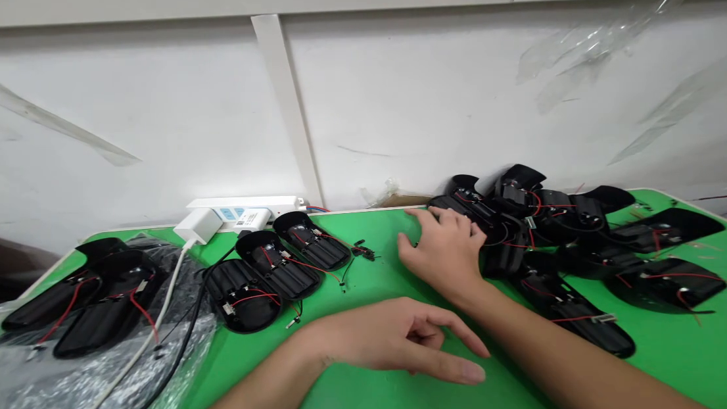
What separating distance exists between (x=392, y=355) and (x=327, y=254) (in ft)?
0.558

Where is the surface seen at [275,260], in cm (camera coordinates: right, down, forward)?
(-12.6, 10.6, 28.3)

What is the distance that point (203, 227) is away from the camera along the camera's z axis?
316 millimetres

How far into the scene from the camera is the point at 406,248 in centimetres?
27.4

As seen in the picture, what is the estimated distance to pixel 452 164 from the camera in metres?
0.395

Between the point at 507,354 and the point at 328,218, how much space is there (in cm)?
31.7

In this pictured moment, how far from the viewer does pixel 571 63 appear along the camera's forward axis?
0.932ft

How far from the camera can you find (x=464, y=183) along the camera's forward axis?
1.363 ft

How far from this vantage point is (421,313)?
0.189 m

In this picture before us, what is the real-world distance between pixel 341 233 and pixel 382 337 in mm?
216

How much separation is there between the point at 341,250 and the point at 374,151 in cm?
21.0

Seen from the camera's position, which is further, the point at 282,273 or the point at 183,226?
the point at 183,226

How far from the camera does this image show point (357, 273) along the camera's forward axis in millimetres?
293

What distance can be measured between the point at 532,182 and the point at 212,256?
57.9 cm

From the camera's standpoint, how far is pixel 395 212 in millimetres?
391

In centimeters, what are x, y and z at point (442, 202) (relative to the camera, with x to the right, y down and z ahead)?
(13.8, -0.4, 37.5)

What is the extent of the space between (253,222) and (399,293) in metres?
0.253

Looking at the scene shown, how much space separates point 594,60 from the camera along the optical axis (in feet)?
0.936

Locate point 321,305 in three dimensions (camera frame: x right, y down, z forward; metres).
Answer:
(-0.054, 0.173, 0.255)

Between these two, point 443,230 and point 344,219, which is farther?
point 344,219
